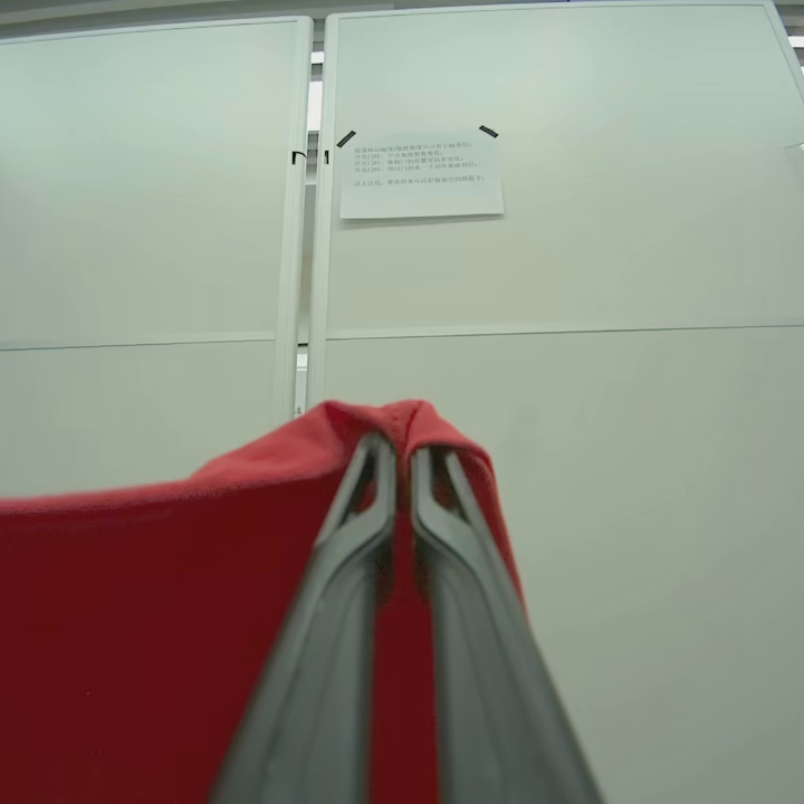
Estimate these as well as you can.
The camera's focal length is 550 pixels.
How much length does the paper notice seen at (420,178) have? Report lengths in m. 0.308 m
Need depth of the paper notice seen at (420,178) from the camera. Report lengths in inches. 42.0 in
